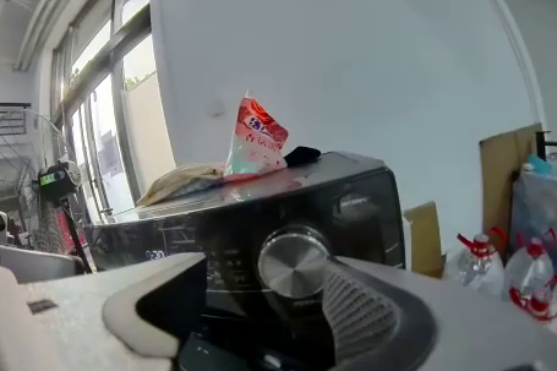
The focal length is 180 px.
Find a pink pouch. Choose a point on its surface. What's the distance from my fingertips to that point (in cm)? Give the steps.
Where the fingertips would meet: at (254, 254), depth: about 10.7 cm
Pink pouch: at (257, 141), depth: about 43.9 cm
Ahead = object depth - fingertip depth = 43.9 - 10.7 = 33.2 cm
Right of the fingertips: about -1.2 cm
Down from the fingertips: about -11.6 cm
Straight-line distance = sqrt(ahead^2 + right^2 + down^2) = sqrt(33.2^2 + (-1.2)^2 + (-11.6)^2) = 35.2 cm
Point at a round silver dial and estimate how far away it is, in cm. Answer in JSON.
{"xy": [293, 257], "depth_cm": 14.7}
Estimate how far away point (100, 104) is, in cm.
177.1
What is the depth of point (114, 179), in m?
1.806
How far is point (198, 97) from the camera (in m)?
1.011
